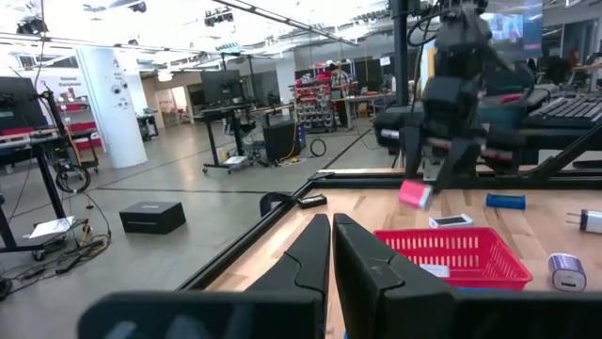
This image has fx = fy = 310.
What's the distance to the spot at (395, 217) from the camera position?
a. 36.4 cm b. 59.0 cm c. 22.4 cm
b
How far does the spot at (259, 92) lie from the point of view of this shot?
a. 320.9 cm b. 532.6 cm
b
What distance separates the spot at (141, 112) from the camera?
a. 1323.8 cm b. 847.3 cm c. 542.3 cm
c
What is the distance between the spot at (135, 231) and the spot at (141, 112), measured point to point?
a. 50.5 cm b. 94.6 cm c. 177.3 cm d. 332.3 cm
d
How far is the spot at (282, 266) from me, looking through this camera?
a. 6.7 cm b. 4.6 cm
a
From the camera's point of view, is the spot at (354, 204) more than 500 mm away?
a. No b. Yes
b
